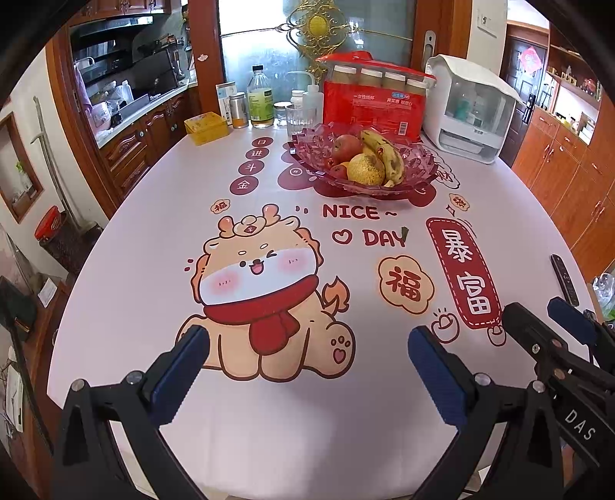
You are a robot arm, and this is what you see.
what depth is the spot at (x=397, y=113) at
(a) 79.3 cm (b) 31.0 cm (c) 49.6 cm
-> (c)
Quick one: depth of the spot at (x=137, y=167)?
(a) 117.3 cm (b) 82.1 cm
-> (a)
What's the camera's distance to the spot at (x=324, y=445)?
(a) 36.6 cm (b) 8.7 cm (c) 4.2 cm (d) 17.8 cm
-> (d)
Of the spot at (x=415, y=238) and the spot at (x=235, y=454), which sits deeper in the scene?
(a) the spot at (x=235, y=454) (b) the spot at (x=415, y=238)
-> (b)
